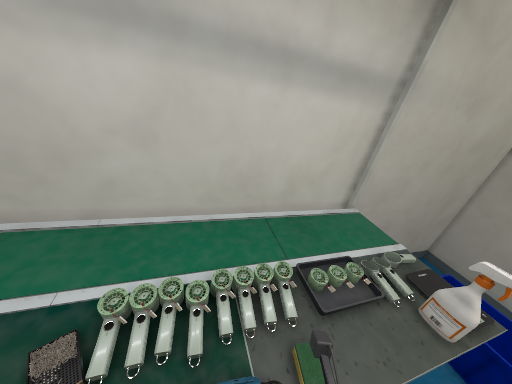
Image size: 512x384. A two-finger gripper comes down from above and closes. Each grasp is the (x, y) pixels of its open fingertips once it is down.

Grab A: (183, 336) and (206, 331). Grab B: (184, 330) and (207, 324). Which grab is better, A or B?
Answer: B

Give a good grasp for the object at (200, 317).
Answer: [[182, 330], [209, 324]]

